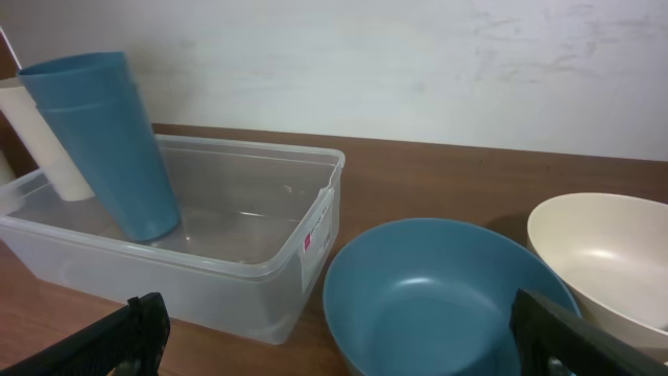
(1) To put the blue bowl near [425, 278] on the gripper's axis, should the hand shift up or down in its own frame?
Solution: down
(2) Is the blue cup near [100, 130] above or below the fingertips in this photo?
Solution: Above
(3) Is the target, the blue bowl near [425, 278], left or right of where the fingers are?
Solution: right
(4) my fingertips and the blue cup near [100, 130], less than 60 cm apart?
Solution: Yep
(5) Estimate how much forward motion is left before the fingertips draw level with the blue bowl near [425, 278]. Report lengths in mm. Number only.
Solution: 178
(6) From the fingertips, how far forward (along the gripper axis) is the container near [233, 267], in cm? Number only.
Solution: 11.0
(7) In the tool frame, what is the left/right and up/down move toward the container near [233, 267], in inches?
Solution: 2.6 left, then 2.8 down
